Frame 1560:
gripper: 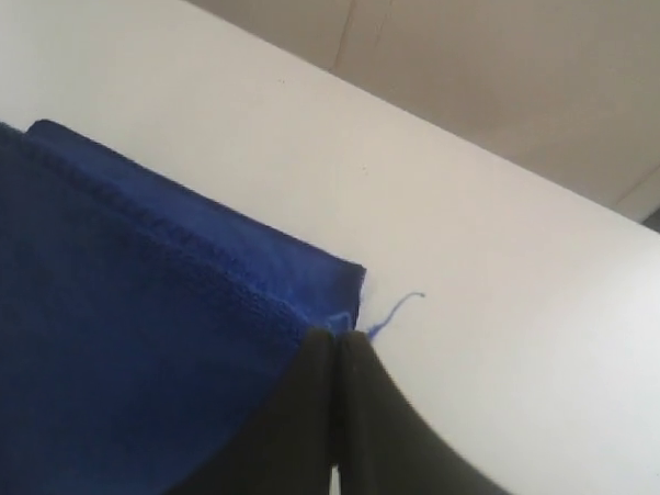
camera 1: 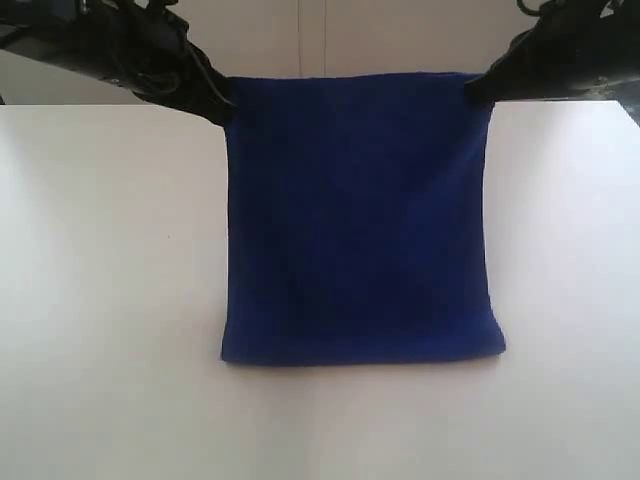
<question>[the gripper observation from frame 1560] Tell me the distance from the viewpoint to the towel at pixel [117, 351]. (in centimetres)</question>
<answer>~35.5 centimeters</answer>
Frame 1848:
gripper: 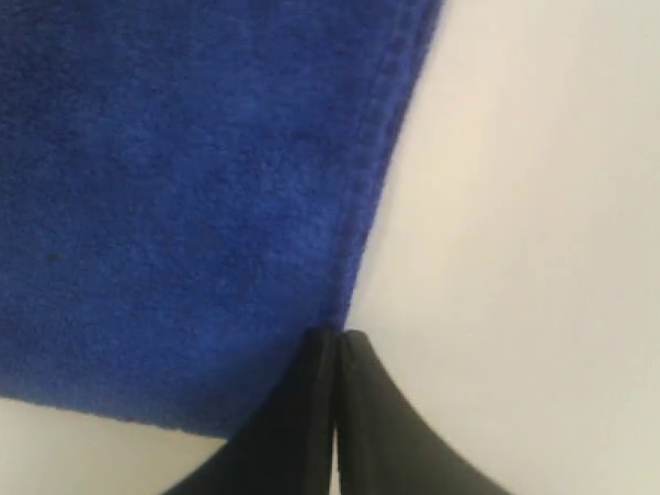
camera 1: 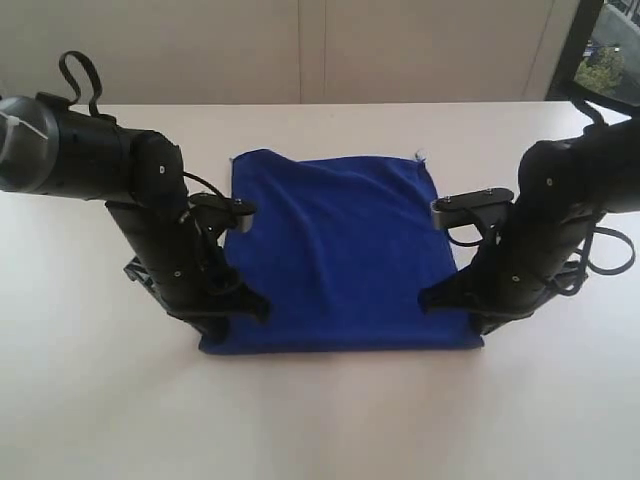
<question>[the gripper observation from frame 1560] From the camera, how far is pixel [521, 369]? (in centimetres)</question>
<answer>~40.8 centimeters</answer>
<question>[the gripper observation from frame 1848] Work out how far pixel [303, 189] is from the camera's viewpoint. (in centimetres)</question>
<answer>~11.9 centimeters</answer>
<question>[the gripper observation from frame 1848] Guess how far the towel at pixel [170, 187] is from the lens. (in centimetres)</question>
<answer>~11.9 centimeters</answer>
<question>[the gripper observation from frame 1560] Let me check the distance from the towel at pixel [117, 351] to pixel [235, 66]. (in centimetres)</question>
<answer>~29.3 centimeters</answer>
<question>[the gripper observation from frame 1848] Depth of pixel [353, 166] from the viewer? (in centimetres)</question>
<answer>~11.8 centimeters</answer>
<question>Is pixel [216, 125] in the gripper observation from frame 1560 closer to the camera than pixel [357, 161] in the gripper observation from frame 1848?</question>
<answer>no</answer>
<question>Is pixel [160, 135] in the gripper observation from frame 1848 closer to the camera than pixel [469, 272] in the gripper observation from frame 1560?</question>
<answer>yes</answer>
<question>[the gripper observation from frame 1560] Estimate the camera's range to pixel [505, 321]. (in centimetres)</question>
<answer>~42.7 centimeters</answer>
